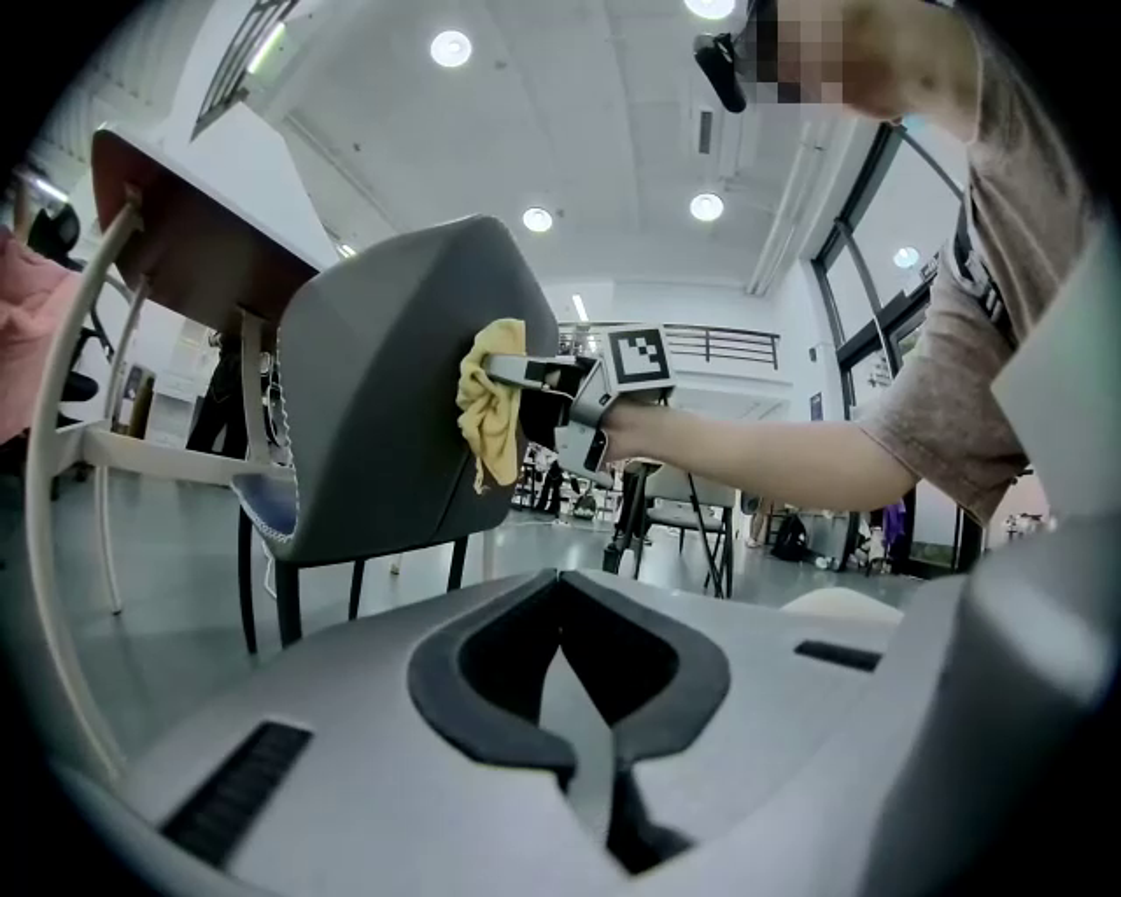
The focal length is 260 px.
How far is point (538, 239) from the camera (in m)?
5.18
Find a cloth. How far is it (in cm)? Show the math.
Location: (494, 405)
Edge pixels: (457, 404), (519, 406)
Size in the image = sqrt((519 - 457)^2 + (406 - 404)^2) = 62 px
Physical size ≈ 7.0 cm
Depth = focal length * physical size / size in the image = 260 * 7.0 / 62 = 29.4 cm
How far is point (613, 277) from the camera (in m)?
5.12
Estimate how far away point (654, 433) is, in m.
0.25
